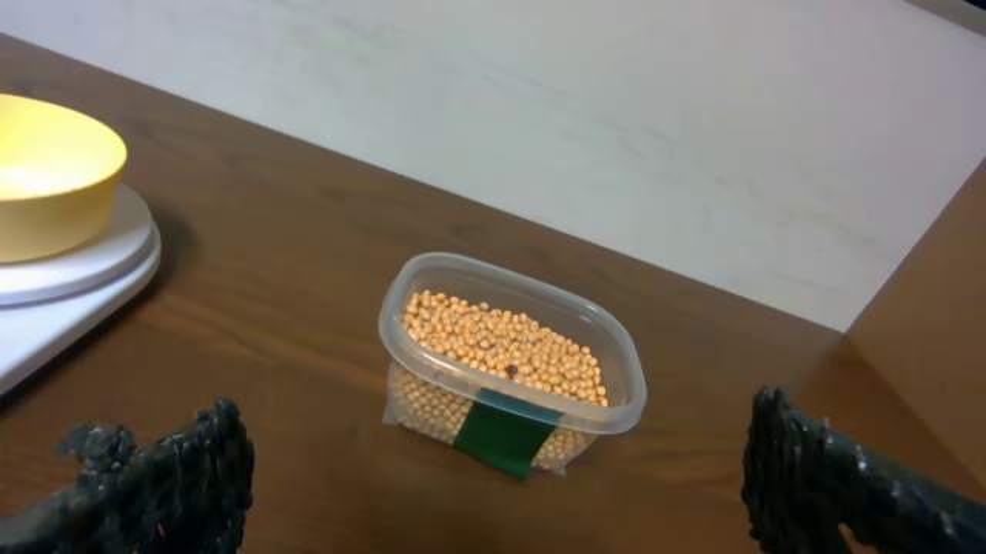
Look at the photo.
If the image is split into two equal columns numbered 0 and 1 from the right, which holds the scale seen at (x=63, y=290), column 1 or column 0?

Column 1

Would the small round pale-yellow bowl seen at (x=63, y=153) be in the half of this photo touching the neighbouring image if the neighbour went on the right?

No

